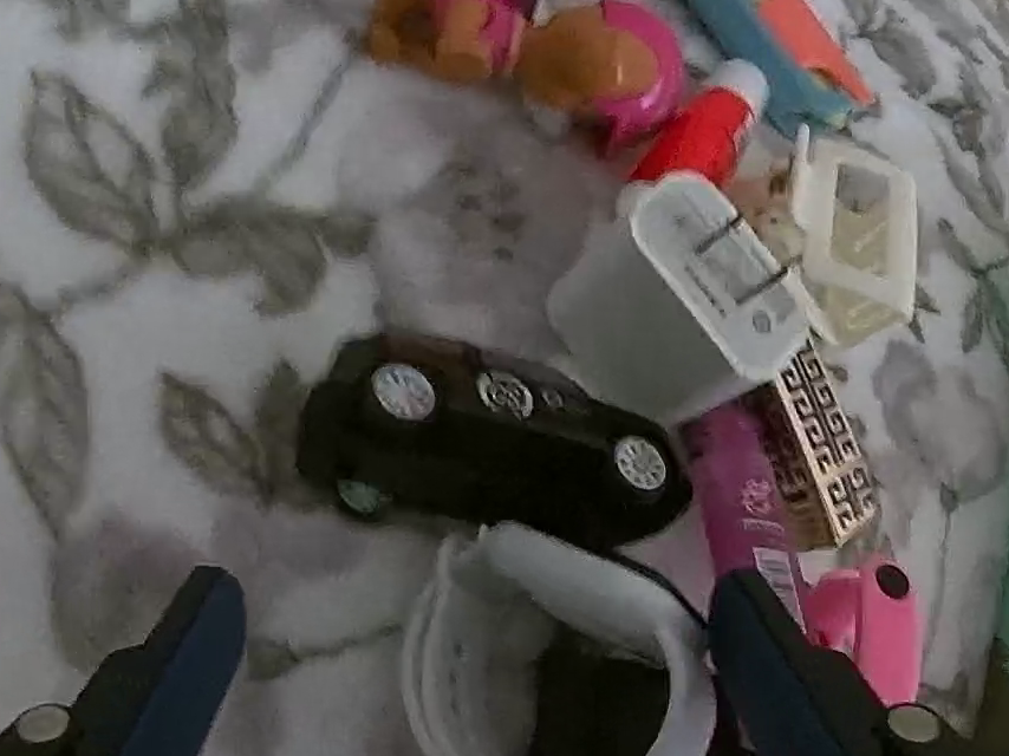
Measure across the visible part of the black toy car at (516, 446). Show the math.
Actual size: about 6.9 cm
Edges: (298, 417), (686, 469)
Apparent size = sqrt((686 - 298)^2 + (469 - 417)^2) = 391 px
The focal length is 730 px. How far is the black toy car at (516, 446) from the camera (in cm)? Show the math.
Depth = focal length * actual size / apparent size = 730 * 6.9 / 391 = 12.9 cm
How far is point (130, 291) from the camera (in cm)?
13.9
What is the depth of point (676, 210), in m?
0.131
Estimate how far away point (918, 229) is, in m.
0.212
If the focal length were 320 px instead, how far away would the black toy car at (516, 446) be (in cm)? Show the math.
Depth = focal length * actual size / apparent size = 320 * 6.9 / 391 = 5.6 cm
